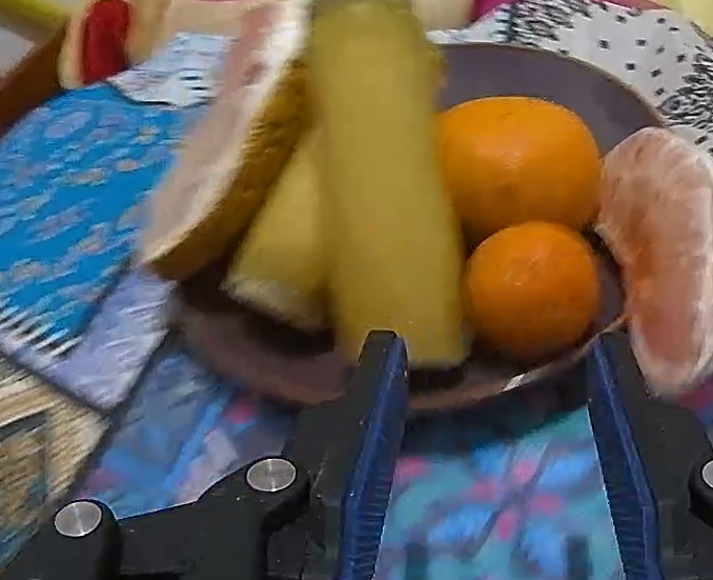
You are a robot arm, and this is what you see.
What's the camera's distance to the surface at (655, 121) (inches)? about 8.9 in
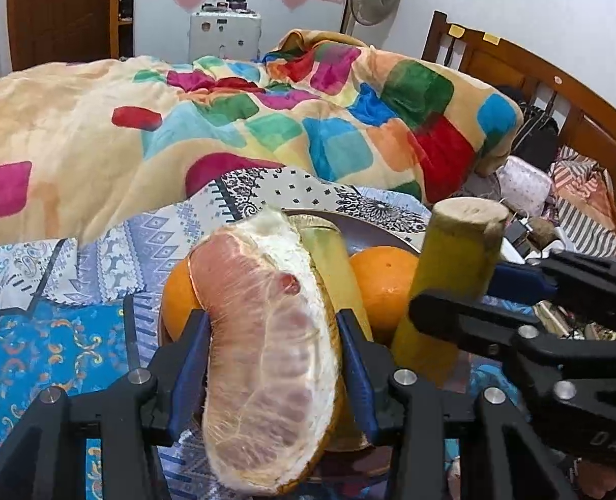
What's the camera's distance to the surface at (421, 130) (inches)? about 22.6 in
